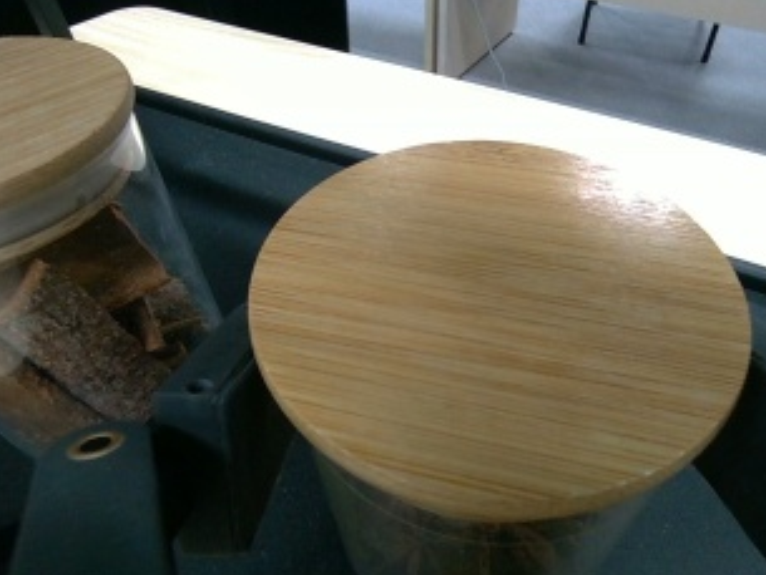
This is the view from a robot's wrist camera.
Which direction, right or left, would a robot push the jar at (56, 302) to get it to the round wooden lid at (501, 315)?

right

If the fingers spread to 3.8 cm, is the round wooden lid narrow enough for them?

nope

Versus the round wooden lid, is the jar closer or farther in camera depth?

farther

